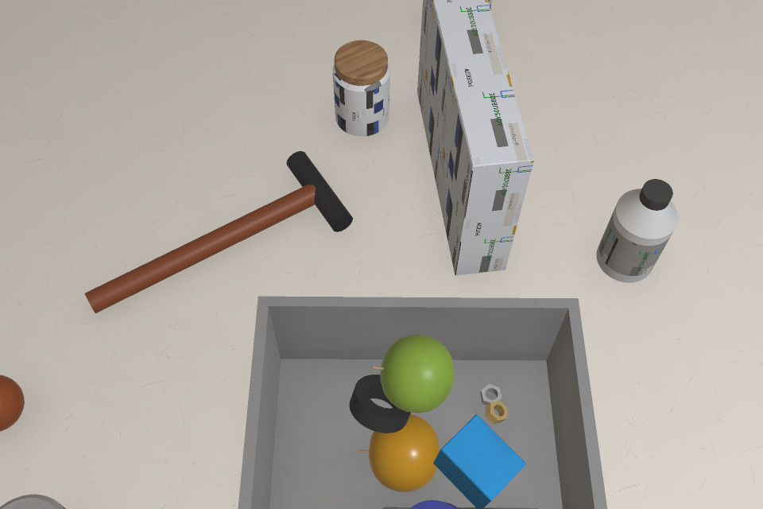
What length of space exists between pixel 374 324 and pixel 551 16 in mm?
582

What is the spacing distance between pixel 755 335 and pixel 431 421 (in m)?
0.366

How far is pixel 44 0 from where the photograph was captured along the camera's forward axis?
115.4 cm

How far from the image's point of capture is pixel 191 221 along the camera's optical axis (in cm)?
95.9

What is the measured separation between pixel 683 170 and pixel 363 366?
0.466m

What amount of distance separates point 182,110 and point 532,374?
54.8 centimetres

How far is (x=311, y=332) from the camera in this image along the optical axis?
0.812 metres

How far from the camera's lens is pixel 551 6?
1.154 m

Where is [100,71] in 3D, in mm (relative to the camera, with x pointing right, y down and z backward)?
(-370, -241, -1084)

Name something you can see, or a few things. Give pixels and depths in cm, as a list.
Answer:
- nut (499, 409): 82.3 cm
- block (478, 462): 69.4 cm

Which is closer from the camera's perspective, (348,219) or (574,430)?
(574,430)

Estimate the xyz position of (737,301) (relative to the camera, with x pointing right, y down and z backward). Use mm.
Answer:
(393, 51, -908)

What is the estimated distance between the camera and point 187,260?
90.8cm

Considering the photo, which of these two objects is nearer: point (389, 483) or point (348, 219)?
point (389, 483)

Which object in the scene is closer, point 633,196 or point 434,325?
point 434,325

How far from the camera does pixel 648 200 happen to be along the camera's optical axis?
0.822m

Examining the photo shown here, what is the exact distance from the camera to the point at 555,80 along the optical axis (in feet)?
3.543

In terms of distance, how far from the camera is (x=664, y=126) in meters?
1.040
